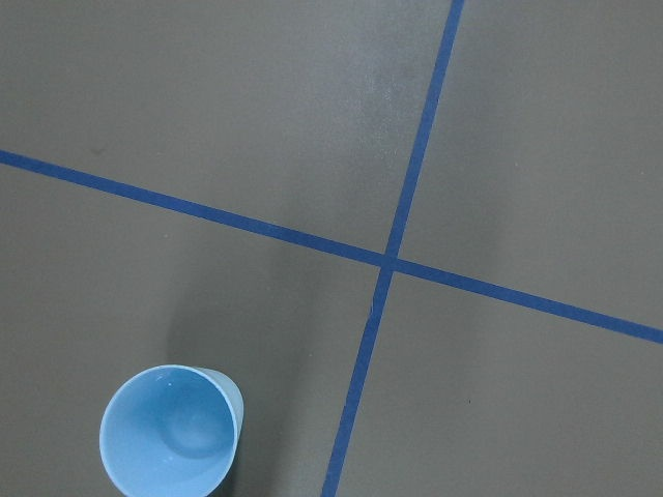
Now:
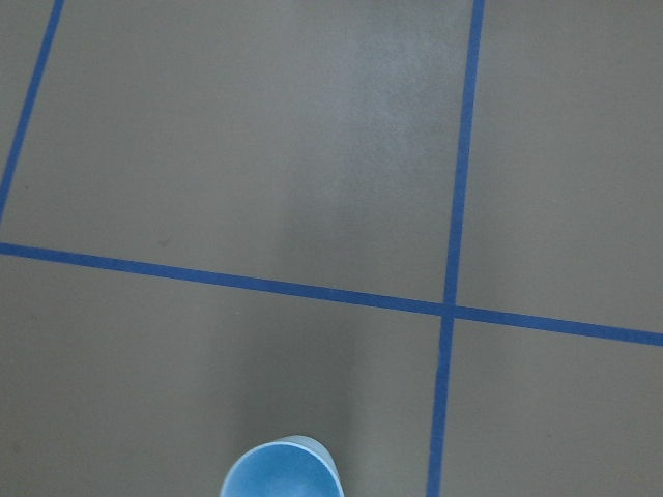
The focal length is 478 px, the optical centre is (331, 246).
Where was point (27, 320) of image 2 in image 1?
out of view
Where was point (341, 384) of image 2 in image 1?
[264, 323]
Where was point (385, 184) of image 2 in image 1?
[344, 123]
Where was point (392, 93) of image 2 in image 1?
[367, 28]
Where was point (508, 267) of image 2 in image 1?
[457, 226]
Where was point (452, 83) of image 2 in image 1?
[431, 27]
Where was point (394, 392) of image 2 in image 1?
[318, 338]
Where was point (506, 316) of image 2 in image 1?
[447, 276]
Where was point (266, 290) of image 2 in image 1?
[202, 215]
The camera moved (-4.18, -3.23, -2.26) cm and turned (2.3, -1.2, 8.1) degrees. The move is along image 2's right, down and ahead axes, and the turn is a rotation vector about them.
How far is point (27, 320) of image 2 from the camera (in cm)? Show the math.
Same point in image 1: out of view, so can't triangulate
Estimated depth ≈ 42.0 cm
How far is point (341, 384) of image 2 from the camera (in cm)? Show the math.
Same point in image 1: (264, 323)
Lens distortion: small
With the camera's turn undone = (264, 323) rotated by (-2.3, 1.2, -8.1) degrees = (287, 351)
Shift in x = 287 - 341 = -54 px
Pixels from centre = 287 - 331 = -44 px
Depth = (focal length * move right - pixels from centre * move ahead) / shift = (478 * (-4.18) - (-44) * (-2.26)) / (-54) = (-1998.04 - 99.44) / (-54) = -2097.48 / (-54) = 38.8 cm
